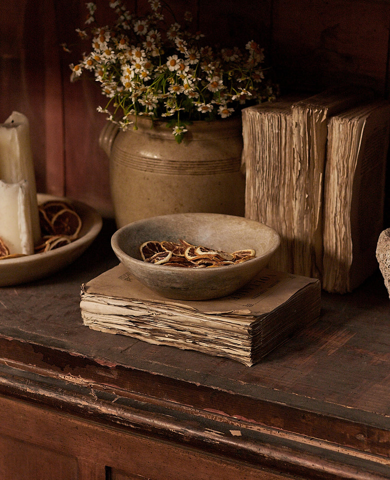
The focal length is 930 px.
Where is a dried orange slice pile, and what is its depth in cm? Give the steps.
Location: (190, 254)
Opposite edges: (139, 250), (252, 257)
Size in pixels = √((252 − 139)² + (257 − 250)²) = 113 px
Real size ≈ 11.4 cm
Distance = focal length × real size ÷ size in pixels = 930 × 11.4 ÷ 113 = 93.8 cm
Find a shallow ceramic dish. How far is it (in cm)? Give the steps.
Location: (196, 235)
Opposite edges: (115, 253), (277, 248)
Size in pixels = √((277 − 115)² + (253 − 248)²) = 162 px
Real size ≈ 16.4 cm
Distance = focal length × real size ÷ size in pixels = 930 × 16.4 ÷ 162 = 94.1 cm
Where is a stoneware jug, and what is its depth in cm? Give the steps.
Location: (175, 169)
Opposite edges: (110, 169), (240, 168)
Size in pixels = √((240 − 110)² + (169 − 168)²) = 130 px
Real size ≈ 14.4 cm
Distance = focal length × real size ÷ size in pixels = 930 × 14.4 ÷ 130 = 103.0 cm
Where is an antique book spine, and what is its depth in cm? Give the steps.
Location: (313, 173)
Opposite edges: (300, 274), (324, 91)
Size in pixels = √((324 − 300)² + (274 − 91)²) = 185 px
Real size ≈ 19.3 cm
Distance = focal length × real size ÷ size in pixels = 930 × 19.3 ÷ 185 = 97.0 cm
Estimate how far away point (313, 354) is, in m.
0.889
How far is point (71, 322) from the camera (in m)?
0.949
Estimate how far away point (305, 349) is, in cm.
89.6
